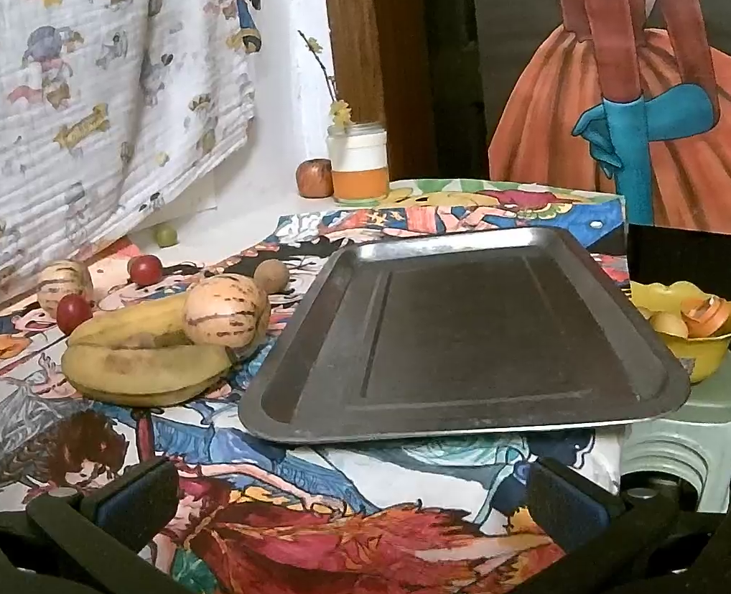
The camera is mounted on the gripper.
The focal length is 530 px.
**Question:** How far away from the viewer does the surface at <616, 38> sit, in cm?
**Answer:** approx. 74.6 centimeters

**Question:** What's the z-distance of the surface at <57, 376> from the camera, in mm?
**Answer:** approx. 304 millimeters

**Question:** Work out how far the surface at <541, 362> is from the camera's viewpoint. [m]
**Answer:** approx. 0.268 meters

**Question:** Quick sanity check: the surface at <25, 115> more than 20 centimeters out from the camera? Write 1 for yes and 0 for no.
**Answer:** 1

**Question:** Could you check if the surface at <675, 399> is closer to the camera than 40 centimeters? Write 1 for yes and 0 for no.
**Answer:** 1

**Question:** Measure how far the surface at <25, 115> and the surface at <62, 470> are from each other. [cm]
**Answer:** approx. 35.9 centimeters

